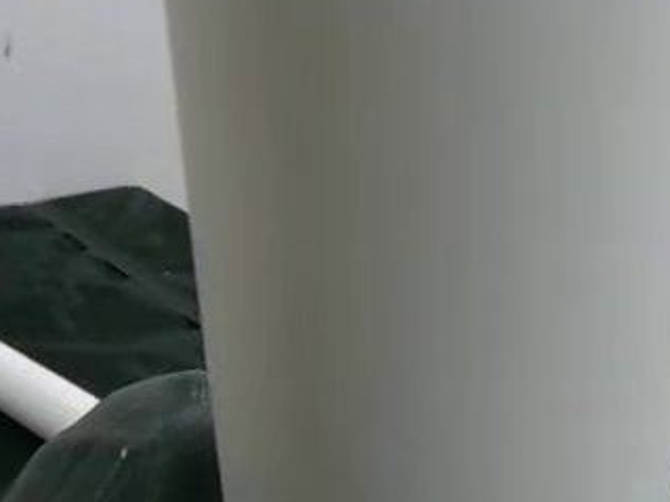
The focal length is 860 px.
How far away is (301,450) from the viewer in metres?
0.060

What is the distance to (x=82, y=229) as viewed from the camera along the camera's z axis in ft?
2.027

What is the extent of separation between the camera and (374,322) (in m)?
0.054

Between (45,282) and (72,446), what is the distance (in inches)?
20.99

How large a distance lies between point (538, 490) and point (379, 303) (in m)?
0.017

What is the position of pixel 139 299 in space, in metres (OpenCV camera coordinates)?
(-0.131, 0.034, 0.599)

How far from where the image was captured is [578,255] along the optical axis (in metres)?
0.050

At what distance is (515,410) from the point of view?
53 mm

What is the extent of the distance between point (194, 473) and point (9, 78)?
1.624 feet

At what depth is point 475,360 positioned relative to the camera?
53 mm

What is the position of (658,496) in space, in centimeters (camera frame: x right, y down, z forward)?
(2.4, 1.9, 6.0)

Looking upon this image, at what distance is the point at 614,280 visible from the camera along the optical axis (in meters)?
0.051

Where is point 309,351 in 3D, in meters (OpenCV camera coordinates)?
(-0.002, 0.007, 0.057)

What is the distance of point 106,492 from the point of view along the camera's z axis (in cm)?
6.8

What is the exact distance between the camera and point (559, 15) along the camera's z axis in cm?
4.4

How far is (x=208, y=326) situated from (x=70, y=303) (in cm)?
53.7
